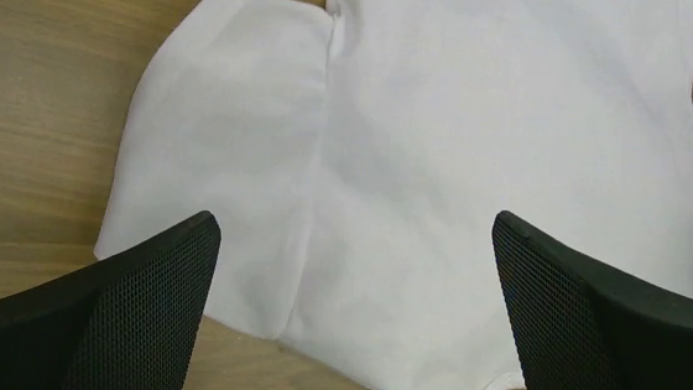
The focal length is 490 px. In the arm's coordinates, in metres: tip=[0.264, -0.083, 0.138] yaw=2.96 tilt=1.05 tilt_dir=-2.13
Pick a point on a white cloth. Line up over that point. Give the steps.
White cloth: pixel (495, 62)
Going straight down, the gripper lands at: (232, 211)
Offset right in the image ~ 0.192 m
Offset up in the image ~ 0.105 m
Image right, in the arm's axes = (cos(yaw), sin(yaw)) = (cos(2.96), sin(2.96)) = (-0.984, 0.181)
Image up, in the arm's axes = (-sin(yaw), cos(yaw)) = (-0.181, -0.984)
Move = offset right * image right + offset up * image up = 0.192 * (-0.984, 0.181) + 0.105 * (-0.181, -0.984) = (-0.208, -0.069) m
Target = tip + move = (0.264, -0.083) + (-0.208, -0.069) = (0.056, -0.152) m
Length of the move = sqrt((-0.208)**2 + (-0.069)**2) = 0.219 m
Lined up already (within 0.02 m)? 0.219 >= 0.02, so no
